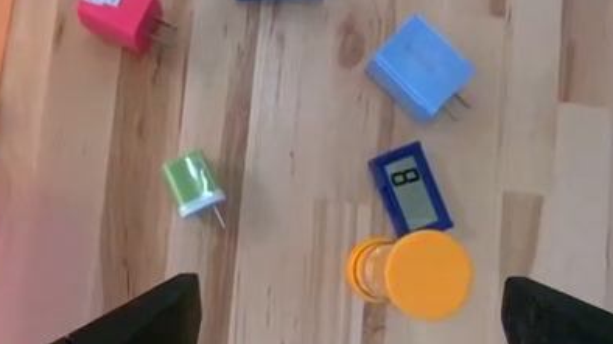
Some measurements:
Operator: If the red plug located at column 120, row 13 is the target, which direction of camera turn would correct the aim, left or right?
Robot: left
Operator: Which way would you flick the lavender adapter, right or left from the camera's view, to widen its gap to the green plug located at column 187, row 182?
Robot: right
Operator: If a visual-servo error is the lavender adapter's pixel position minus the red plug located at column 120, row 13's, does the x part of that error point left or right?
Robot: right
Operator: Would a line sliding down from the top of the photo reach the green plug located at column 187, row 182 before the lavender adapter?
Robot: no
